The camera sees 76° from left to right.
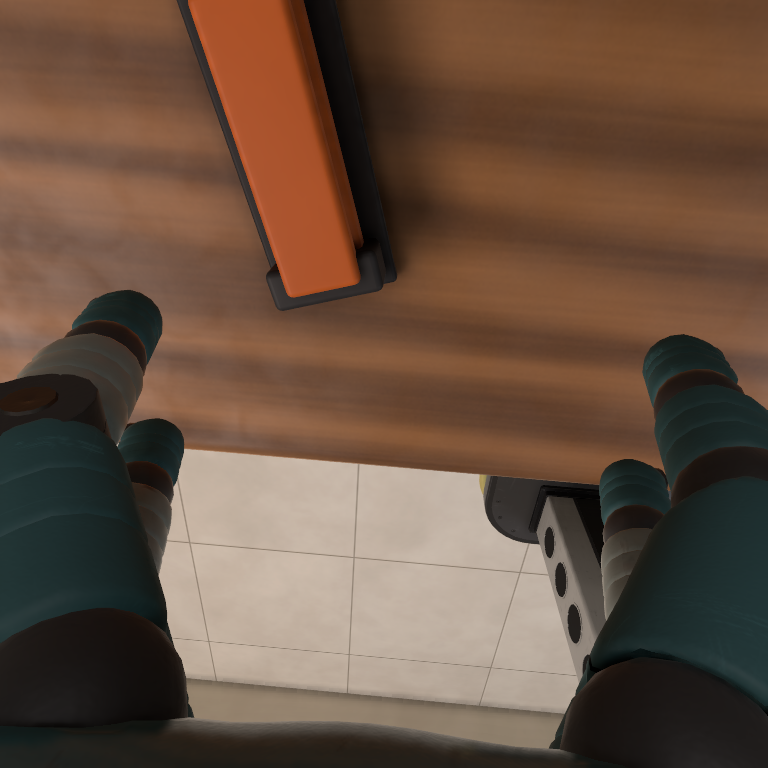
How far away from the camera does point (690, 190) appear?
204 millimetres

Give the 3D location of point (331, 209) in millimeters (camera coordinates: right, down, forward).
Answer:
(-20, -66, 184)

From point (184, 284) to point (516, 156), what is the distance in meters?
0.163

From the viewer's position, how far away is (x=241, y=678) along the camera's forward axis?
6.019 feet

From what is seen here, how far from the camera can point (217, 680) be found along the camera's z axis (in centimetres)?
185.1

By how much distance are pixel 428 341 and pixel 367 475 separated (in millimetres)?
1095

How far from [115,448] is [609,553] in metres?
0.101

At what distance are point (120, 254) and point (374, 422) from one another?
151 mm

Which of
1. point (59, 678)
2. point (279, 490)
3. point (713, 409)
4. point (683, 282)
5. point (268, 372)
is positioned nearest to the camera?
point (59, 678)

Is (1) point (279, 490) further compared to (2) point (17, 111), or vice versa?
(1) point (279, 490)

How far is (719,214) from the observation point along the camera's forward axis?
20.8cm

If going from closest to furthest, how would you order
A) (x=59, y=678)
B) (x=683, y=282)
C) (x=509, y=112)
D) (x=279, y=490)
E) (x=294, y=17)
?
(x=59, y=678) < (x=294, y=17) < (x=509, y=112) < (x=683, y=282) < (x=279, y=490)

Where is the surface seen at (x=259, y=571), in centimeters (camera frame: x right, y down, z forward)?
(-38.9, 58.6, 152.4)

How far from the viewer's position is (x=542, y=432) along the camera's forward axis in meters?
0.269

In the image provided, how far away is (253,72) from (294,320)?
0.356 ft

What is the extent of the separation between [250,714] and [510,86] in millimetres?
2113

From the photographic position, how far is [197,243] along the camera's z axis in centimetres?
22.7

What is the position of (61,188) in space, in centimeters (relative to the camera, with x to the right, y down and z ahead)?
(-14.4, -8.7, 21.8)

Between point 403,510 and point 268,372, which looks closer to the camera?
point 268,372

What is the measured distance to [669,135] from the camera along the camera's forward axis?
0.639 feet

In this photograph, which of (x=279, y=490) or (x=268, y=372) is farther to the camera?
(x=279, y=490)

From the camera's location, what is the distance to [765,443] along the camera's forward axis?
0.074 m

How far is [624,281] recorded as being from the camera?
0.225 m
